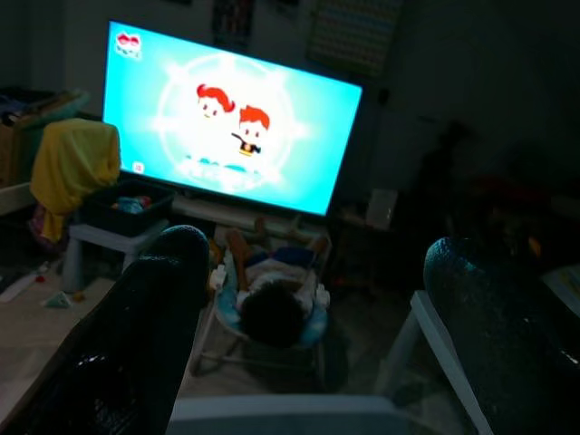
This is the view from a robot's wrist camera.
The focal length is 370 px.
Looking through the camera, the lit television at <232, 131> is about 168 centimeters away.
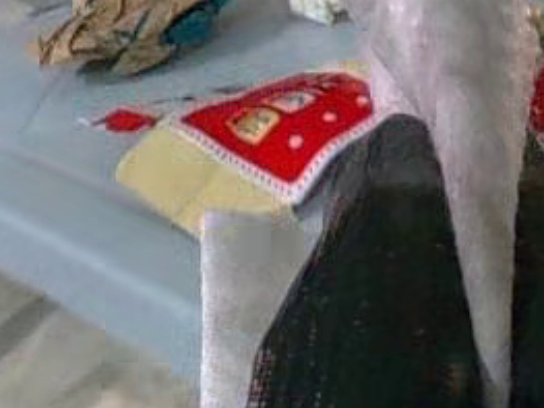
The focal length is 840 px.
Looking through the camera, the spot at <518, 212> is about 7 centimeters away.
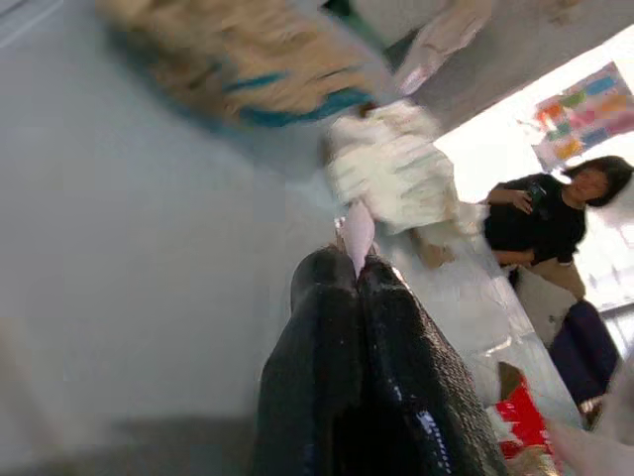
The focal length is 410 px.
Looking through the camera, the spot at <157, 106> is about 14 centimeters away.
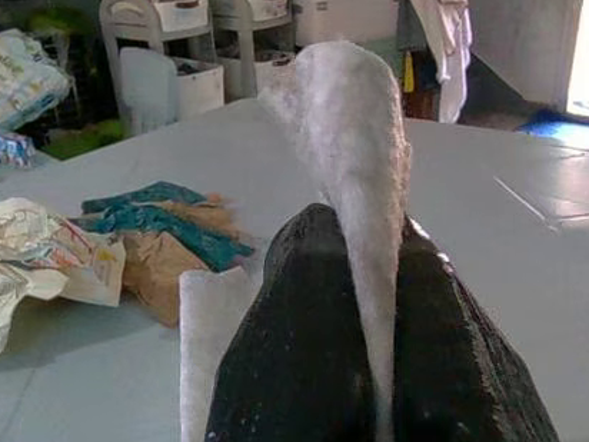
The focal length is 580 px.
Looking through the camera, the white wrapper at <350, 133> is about 8 centimeters away.
